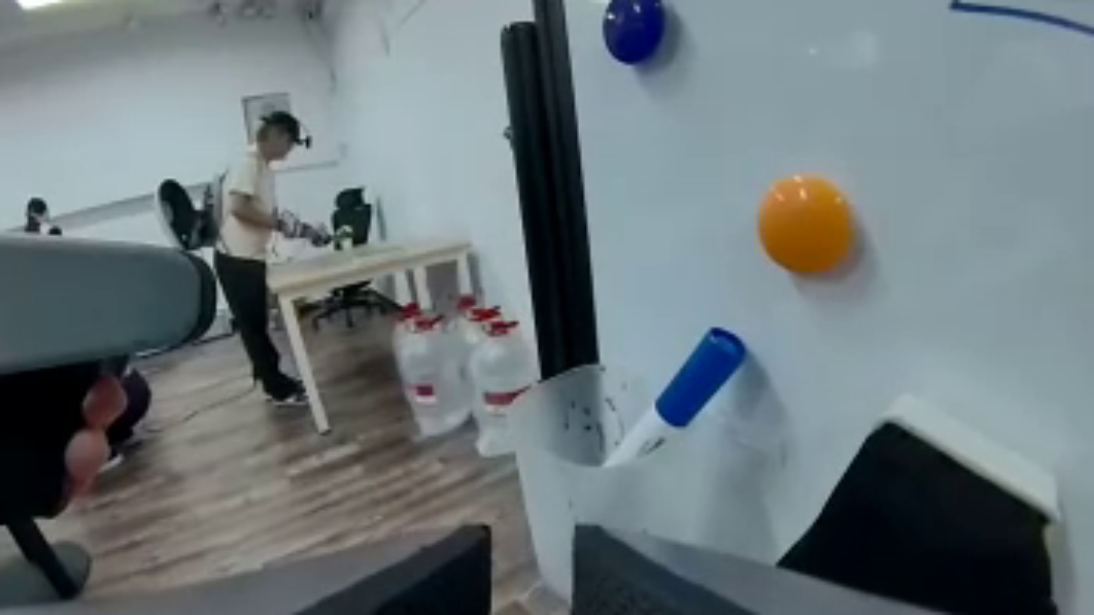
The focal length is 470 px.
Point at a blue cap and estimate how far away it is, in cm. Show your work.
Pixel: (699, 378)
Opposite edges: (663, 419), (734, 337)
Size in the image = √((734 − 663)² + (419 − 337)²) = 108 px
Actual size ≈ 4.0 cm
Distance = focal length × actual size ÷ size in the image = 470 × 4.0 ÷ 108 = 17.4 cm
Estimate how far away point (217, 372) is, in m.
3.105
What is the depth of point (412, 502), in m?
1.635
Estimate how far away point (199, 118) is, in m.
3.460
